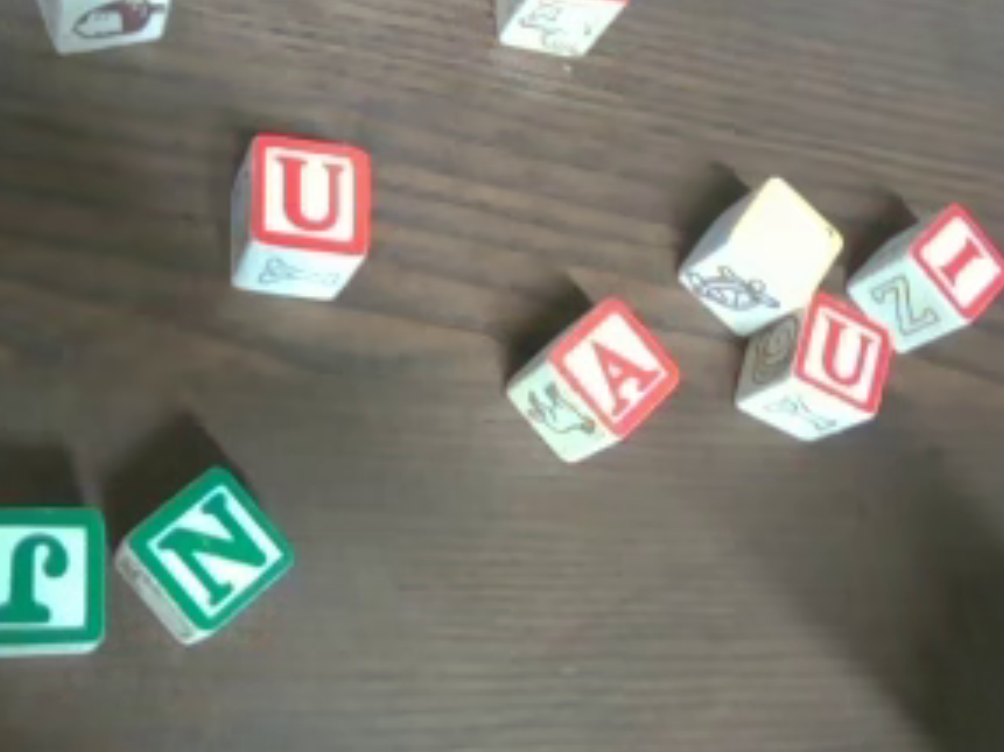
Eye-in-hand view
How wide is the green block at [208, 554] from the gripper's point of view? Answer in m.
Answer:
Around 0.033 metres
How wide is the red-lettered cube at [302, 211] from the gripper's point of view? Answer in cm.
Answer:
Around 3.4 centimetres
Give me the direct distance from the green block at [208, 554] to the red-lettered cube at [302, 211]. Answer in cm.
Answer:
Around 9.0 centimetres
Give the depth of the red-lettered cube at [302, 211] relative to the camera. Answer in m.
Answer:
Around 0.286 metres
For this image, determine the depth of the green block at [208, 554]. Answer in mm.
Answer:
Around 262 millimetres
